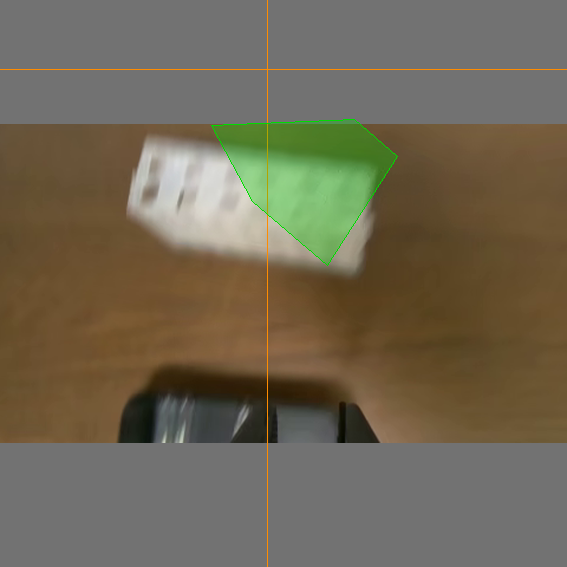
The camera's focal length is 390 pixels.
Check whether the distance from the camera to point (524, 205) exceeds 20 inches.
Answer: No.
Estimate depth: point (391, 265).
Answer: It's 13.9 inches away.
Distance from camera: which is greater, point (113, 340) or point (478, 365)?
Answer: Point (113, 340) is the more distant one.
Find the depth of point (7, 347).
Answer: I'd say 15.4 inches.
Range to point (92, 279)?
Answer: Estimated at 15.5 inches.
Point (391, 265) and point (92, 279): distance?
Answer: About 11.5 inches apart.
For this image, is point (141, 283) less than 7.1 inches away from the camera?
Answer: No.
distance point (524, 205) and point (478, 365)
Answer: Looks like 6.2 inches.
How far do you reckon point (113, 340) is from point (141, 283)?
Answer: 2.4 inches
